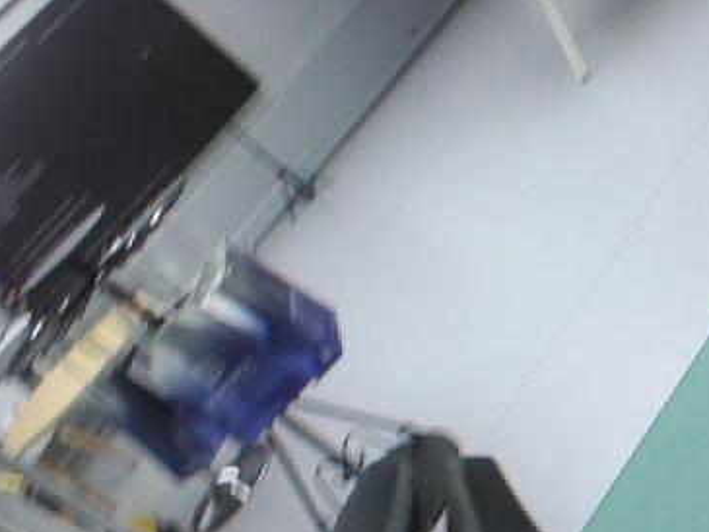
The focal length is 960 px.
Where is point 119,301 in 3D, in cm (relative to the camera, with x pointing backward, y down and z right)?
(-232.8, 8.6, -55.4)

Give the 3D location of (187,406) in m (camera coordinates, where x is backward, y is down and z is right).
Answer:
(-2.301, 0.333, -0.392)

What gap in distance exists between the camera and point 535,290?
103.04 inches

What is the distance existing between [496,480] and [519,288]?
2.630 meters

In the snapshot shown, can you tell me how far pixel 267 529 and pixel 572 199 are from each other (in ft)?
4.459

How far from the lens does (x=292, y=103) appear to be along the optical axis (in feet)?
15.171

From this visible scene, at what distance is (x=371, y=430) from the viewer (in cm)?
262.6

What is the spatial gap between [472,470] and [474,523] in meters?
0.014

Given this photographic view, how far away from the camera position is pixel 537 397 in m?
2.241

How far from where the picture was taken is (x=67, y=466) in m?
3.945

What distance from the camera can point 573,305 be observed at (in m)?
2.408

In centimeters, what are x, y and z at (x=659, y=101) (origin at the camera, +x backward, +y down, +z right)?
(-287.6, -50.0, 92.6)

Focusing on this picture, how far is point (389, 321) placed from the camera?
10.672 feet

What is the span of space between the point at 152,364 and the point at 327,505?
67.3cm

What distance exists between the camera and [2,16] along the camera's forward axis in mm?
4308

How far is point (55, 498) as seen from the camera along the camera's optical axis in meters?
2.738

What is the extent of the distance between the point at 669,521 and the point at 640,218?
193.0cm

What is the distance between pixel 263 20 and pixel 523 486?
308.7cm
